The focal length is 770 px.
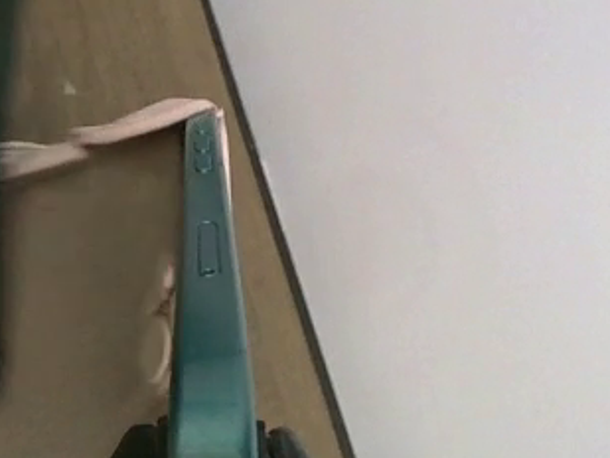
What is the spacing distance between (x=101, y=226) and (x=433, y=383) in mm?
446

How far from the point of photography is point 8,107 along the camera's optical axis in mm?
108

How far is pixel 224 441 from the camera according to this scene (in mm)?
84

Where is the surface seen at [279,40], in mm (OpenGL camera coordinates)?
(-22, 152, -619)

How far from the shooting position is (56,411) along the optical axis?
14.3cm

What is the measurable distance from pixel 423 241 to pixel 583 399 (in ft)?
0.467

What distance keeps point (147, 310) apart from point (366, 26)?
0.450 metres

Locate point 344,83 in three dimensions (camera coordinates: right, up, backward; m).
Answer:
(0.029, 0.110, -0.587)

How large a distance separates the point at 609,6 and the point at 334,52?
19.4 cm

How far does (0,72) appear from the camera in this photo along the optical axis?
10.4 cm

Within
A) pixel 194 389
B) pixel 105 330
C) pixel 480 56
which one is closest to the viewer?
pixel 194 389

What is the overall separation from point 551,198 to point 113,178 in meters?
0.406

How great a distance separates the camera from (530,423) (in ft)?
1.728

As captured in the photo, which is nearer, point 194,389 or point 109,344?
point 194,389

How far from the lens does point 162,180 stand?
16.6 centimetres

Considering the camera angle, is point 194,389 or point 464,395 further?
point 464,395

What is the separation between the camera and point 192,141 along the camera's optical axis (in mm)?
159

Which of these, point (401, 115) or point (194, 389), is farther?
point (401, 115)

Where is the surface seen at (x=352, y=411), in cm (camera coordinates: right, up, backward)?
(3.4, -13.8, -60.0)

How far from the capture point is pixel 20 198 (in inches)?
5.15

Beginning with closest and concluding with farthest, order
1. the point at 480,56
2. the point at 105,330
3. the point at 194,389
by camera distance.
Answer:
the point at 194,389
the point at 105,330
the point at 480,56

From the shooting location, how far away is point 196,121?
0.168 meters
